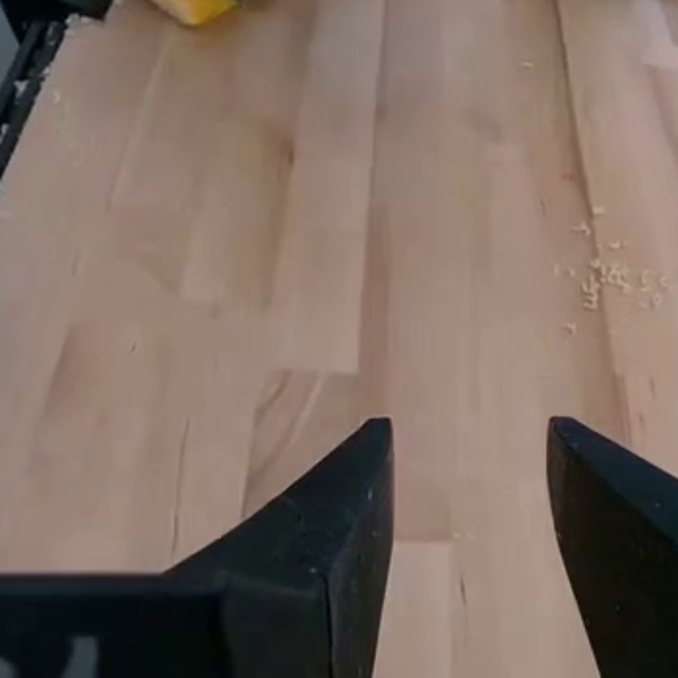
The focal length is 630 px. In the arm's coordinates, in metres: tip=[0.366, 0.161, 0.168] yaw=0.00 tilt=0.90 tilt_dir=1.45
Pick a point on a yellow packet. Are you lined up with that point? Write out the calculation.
Yellow packet: pixel (186, 8)
Going straight down, the gripper lands at: (377, 591)
Offset right in the image ~ -0.136 m
Offset up in the image ~ 0.337 m
Image right, in the arm's axes = (cos(yaw), sin(yaw)) = (cos(0.00), sin(0.00)) = (1.000, 0.000)
Image up, in the arm's axes = (-sin(yaw), cos(yaw)) = (0.000, 1.000)
Move = offset right * image right + offset up * image up = -0.136 * (1.000, 0.000) + 0.337 * (0.000, 1.000) = (-0.136, 0.337) m
New position = tip + move = (0.366, 0.161) + (-0.136, 0.337) = (0.230, 0.498) m
Distance to move = sqrt((-0.136)**2 + 0.337**2) = 0.363 m
Lined up (within 0.02 m)? 0.363 >= 0.02, so no
